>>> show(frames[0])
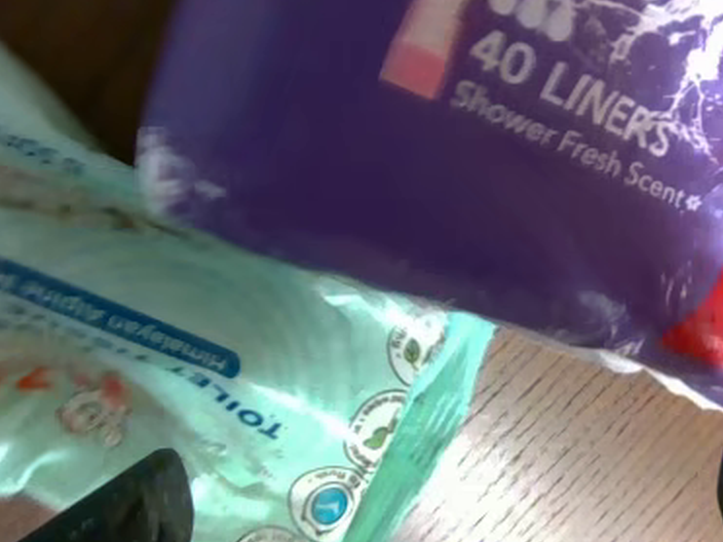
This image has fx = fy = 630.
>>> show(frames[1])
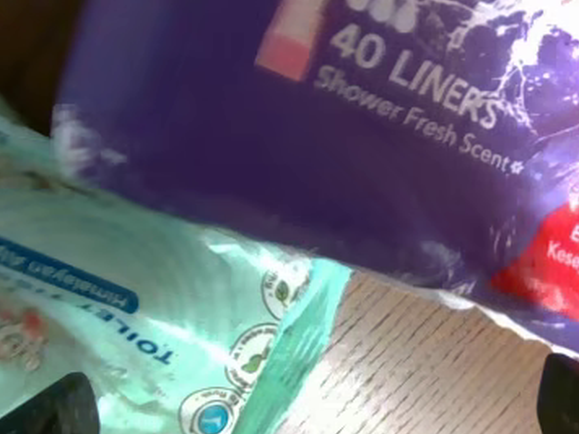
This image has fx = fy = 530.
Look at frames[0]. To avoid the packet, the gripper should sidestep left.
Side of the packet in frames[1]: right.
